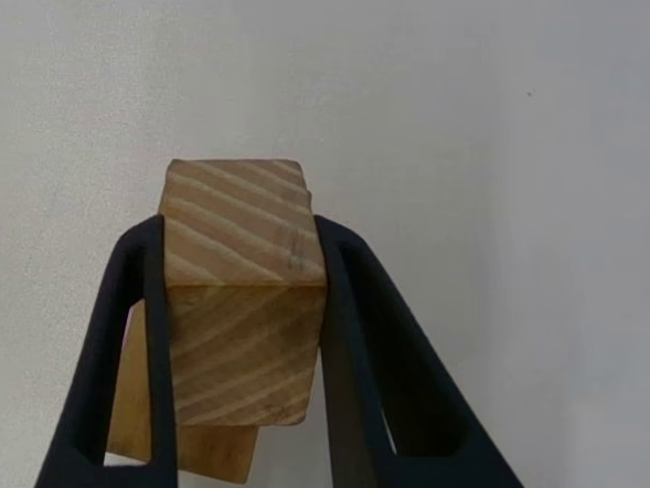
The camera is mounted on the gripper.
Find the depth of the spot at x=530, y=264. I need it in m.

roughly 0.201m

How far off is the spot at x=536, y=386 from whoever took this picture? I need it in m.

roughly 0.196m

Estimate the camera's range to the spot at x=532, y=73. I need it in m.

roughly 0.210m

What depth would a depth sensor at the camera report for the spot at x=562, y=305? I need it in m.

roughly 0.201m

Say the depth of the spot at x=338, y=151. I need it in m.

roughly 0.196m

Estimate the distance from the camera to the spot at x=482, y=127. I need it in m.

roughly 0.205m

